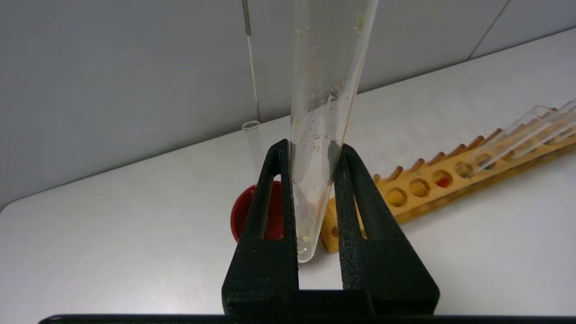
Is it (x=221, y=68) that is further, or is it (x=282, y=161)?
(x=221, y=68)

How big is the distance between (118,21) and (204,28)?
3.09 inches

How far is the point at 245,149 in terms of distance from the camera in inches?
17.04

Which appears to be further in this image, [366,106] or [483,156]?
[366,106]

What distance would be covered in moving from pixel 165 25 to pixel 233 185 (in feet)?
0.696

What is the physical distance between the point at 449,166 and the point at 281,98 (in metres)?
0.241

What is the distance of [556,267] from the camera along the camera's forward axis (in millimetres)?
352

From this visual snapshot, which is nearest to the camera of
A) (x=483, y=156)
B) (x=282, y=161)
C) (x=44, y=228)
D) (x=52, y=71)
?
(x=282, y=161)

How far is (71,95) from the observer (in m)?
0.304

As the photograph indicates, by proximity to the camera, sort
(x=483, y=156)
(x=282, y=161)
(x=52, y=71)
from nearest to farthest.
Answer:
1. (x=282, y=161)
2. (x=52, y=71)
3. (x=483, y=156)

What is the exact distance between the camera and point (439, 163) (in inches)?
12.72

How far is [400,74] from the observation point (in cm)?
48.8

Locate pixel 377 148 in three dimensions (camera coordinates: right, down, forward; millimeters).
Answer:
(138, -17, 434)

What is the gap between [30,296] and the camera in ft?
1.112

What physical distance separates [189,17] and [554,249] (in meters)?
0.507

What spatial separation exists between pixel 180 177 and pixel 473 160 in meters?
0.372

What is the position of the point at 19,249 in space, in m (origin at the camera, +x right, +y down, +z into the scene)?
(-0.337, 0.114, 0.365)

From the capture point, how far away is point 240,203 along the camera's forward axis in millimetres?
299

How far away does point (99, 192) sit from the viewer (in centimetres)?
40.1

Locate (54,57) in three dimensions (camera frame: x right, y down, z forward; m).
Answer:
(-0.214, -0.095, 0.267)

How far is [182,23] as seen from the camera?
28.5 cm

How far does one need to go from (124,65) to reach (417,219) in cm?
39.3

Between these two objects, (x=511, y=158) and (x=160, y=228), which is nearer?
(x=511, y=158)
